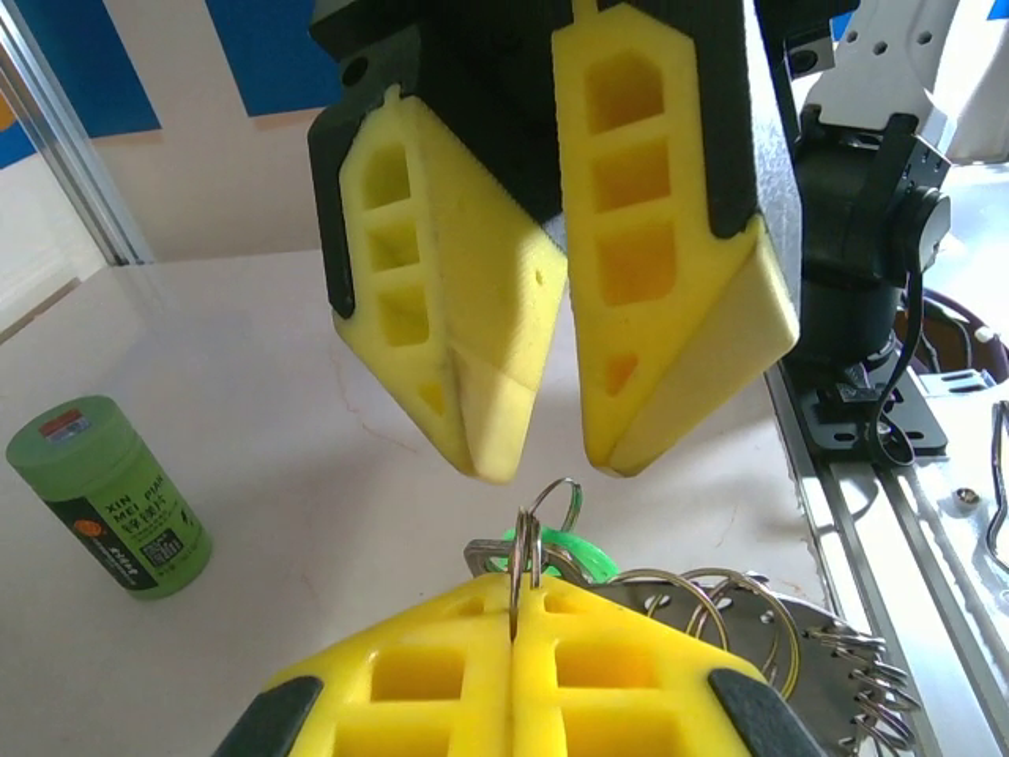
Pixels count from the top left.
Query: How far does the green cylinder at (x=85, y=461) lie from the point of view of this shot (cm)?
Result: 28.4 cm
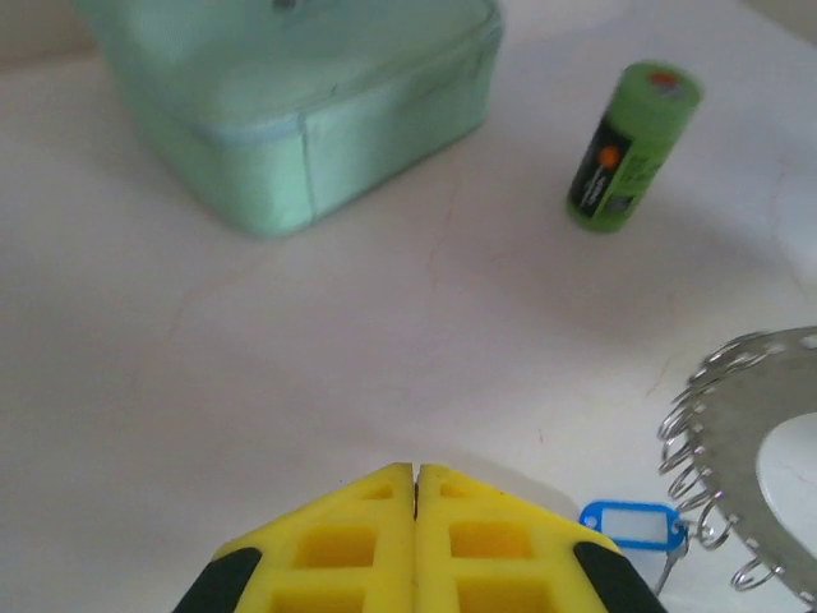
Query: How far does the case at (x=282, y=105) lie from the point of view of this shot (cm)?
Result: 28.5 cm
